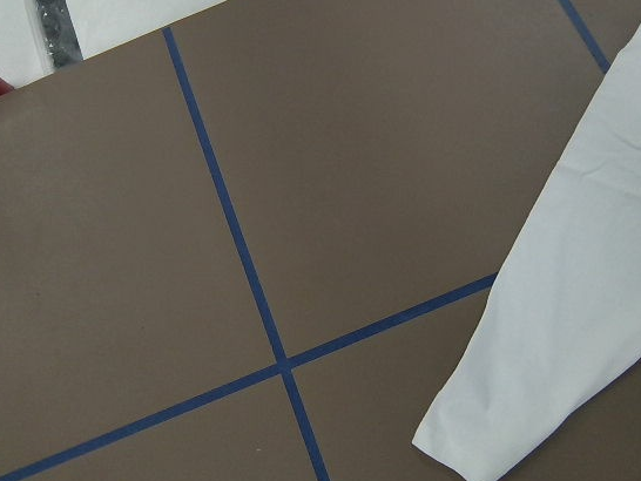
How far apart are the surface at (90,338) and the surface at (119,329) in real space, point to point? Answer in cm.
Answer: 2.9
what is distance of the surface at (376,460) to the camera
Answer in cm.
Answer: 47.4
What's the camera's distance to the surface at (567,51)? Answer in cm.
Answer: 54.0
